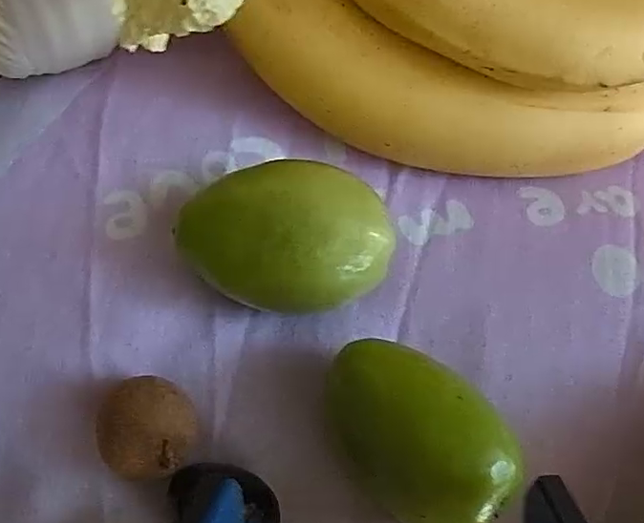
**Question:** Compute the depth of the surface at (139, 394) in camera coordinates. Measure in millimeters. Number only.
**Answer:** 128

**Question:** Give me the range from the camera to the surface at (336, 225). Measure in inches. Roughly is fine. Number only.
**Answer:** 5

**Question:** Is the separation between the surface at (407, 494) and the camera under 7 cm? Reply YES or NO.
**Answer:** NO

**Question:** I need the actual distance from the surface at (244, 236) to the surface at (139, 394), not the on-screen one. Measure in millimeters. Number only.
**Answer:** 44

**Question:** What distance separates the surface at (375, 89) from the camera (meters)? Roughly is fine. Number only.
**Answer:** 0.15

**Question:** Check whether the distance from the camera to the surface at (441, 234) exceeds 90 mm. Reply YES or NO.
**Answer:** YES

